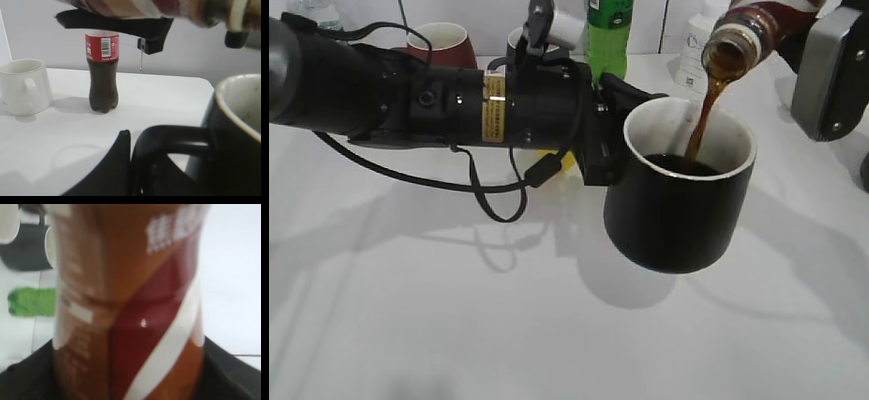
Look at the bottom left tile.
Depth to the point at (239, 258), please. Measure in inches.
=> 21.0 in
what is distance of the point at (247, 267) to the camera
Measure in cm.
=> 53.0 cm
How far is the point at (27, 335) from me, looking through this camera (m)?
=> 0.416 m
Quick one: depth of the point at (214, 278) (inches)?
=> 21.1 in
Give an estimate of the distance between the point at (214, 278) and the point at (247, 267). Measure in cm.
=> 8.7 cm
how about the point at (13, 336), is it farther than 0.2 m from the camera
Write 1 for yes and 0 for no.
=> 1
